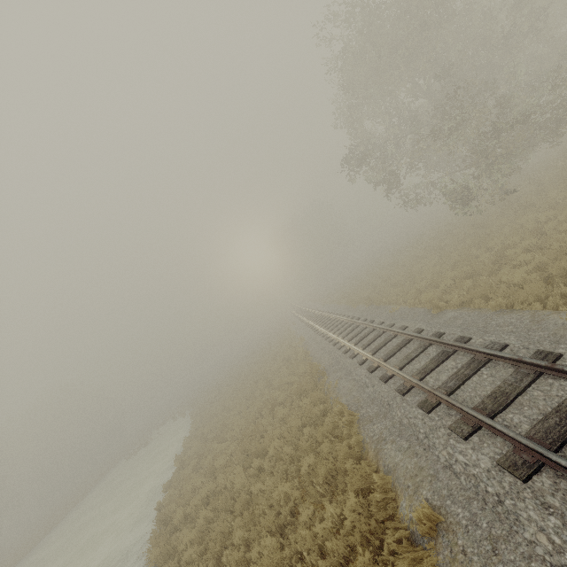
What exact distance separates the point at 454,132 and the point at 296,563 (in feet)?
67.2

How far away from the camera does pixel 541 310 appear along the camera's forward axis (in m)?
7.32

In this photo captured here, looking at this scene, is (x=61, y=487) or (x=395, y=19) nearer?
(x=395, y=19)

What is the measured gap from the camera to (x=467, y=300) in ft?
35.3

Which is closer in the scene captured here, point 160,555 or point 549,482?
point 549,482

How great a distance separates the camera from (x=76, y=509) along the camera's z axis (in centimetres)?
3148

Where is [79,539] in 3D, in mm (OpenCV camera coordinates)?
(-15532, 19440, 21562)

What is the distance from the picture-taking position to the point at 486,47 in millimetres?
18281

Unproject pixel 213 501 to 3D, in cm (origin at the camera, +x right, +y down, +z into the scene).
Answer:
(-247, 775, 1006)

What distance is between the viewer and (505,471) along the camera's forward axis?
169 inches

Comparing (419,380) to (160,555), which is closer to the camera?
(419,380)

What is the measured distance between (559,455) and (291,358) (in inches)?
786

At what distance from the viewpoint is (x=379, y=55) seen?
54.2 feet

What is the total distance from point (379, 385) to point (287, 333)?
27848mm

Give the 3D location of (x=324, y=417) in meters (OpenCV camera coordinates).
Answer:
(1.56, 5.09, 10.75)

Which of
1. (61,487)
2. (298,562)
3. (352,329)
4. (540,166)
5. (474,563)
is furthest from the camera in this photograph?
(61,487)

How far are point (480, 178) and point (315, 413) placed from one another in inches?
683

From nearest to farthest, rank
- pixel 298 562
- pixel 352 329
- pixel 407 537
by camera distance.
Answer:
pixel 407 537, pixel 298 562, pixel 352 329

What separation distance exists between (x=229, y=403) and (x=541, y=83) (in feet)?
97.4
